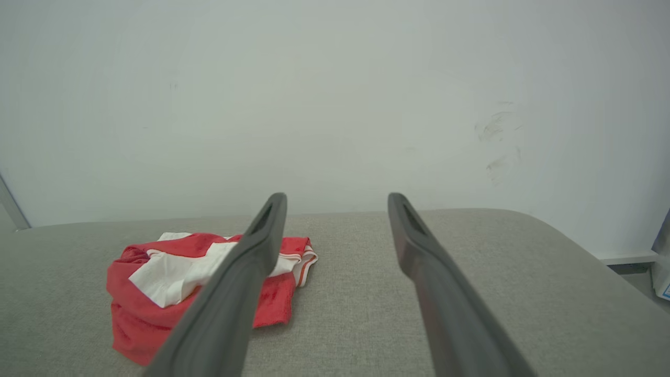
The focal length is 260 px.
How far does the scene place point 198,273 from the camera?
0.219 meters

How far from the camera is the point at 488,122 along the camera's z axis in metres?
0.578

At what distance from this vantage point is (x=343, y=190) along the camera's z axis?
0.656m

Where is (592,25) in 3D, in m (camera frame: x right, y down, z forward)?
(0.545, -0.336, 0.496)

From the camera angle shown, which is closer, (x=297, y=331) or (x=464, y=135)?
(x=297, y=331)

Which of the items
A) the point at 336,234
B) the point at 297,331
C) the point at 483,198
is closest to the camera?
the point at 297,331

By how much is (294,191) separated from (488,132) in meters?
0.489

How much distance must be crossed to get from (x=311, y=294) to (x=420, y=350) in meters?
0.121

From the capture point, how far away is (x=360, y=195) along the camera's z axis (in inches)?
25.92

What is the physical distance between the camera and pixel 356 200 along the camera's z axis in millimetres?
664

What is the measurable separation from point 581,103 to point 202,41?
86.3 centimetres

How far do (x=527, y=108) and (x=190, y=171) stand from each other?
32.68 inches

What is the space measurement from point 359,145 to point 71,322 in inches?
21.86

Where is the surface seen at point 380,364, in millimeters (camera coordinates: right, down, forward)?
(40, 151, 211)

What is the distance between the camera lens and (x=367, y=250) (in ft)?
1.160

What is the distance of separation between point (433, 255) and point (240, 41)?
62.1 cm

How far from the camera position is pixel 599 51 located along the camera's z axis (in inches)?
20.17

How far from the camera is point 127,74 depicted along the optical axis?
580mm

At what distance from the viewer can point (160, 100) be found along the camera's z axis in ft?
1.961

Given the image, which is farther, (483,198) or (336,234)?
(483,198)

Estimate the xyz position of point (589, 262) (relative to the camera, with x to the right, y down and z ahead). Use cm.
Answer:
(33.3, 10.0, 31.4)

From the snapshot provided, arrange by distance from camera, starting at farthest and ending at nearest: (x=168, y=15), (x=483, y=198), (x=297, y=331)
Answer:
(x=483, y=198) > (x=168, y=15) > (x=297, y=331)

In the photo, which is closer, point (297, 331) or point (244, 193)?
point (297, 331)
